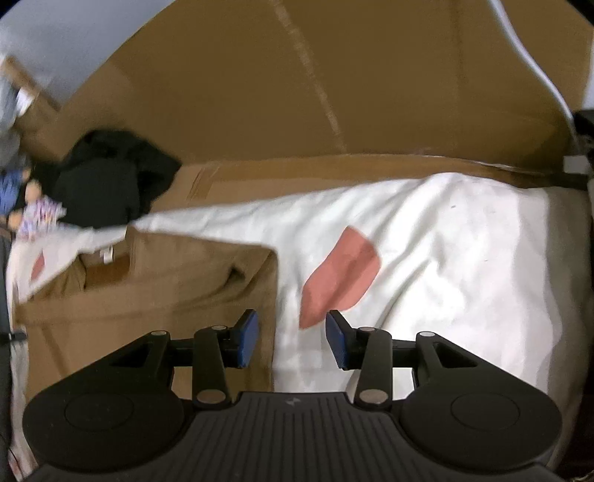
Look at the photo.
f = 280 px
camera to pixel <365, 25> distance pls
138mm

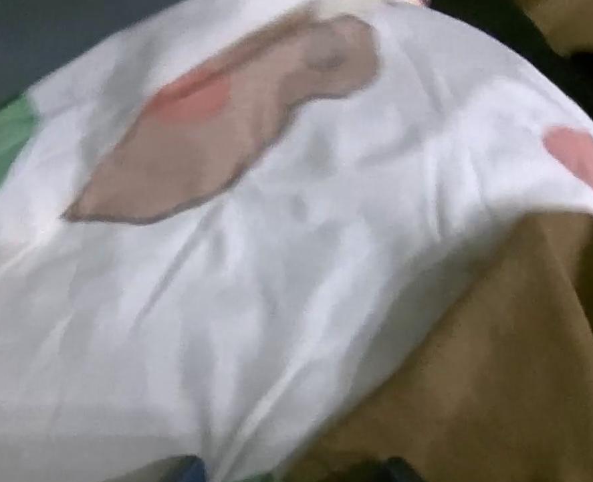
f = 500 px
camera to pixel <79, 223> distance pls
184mm

